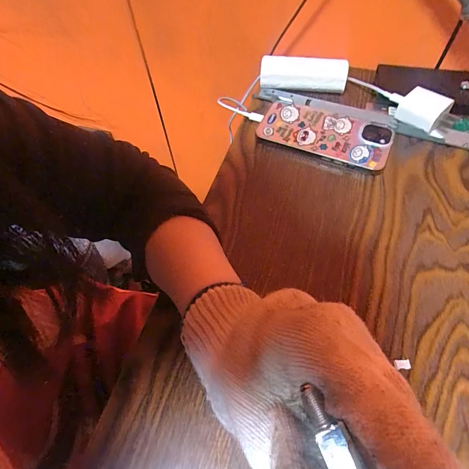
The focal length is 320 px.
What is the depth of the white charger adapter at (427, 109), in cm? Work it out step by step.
Edge pixels: (401, 99), (443, 117)
True size across the view ≈ 5.0 cm
Apparent size = sqrt((443 - 401)^2 + (117 - 99)^2) = 46 px
Distance = focal length * true size / apparent size = 320 * 5.0 / 46 = 34.8 cm
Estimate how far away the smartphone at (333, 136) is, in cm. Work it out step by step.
Edge pixels: (262, 118), (389, 152)
True size across the view ≈ 14.5 cm
Apparent size = sqrt((389 - 262)^2 + (152 - 118)^2) = 131 px
Distance = focal length * true size / apparent size = 320 * 14.5 / 131 = 35.4 cm
